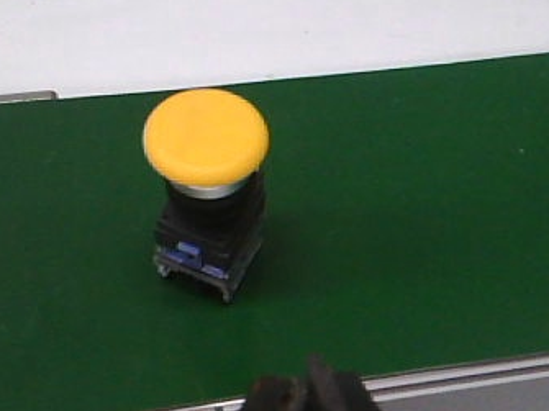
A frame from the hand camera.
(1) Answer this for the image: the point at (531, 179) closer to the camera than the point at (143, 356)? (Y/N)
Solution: N
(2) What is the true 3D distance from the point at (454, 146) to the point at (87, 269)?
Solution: 162 mm
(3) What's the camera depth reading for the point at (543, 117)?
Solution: 358 mm
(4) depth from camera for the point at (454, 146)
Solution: 347 mm
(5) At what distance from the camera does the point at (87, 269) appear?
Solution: 306 mm
